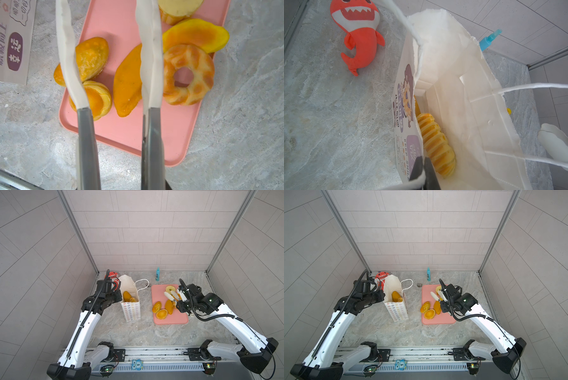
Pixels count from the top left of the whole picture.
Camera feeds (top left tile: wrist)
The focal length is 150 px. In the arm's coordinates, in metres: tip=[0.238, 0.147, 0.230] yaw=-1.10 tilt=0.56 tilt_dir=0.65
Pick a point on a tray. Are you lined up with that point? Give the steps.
Tray: pixel (124, 135)
Spot straight below the gripper: (132, 134)
Error right in the image ~ -0.016 m
Error up in the image ~ -0.003 m
Image right, in the arm's axes = (cos(yaw), sin(yaw)) = (cos(-1.10), sin(-1.10)) = (0.454, -0.891)
Image up, in the arm's axes = (-sin(yaw), cos(yaw)) = (0.891, 0.454)
Move = error right * image right + error up * image up = -0.016 * (0.454, -0.891) + (-0.003) * (0.891, 0.454) = (-0.010, 0.013) m
Goal = tip + move = (0.238, 0.147) + (-0.010, 0.013) = (0.228, 0.160) m
Length of the move = sqrt((-0.010)**2 + 0.013**2) = 0.016 m
Lined up (within 0.02 m)? 0.016 < 0.02, so yes
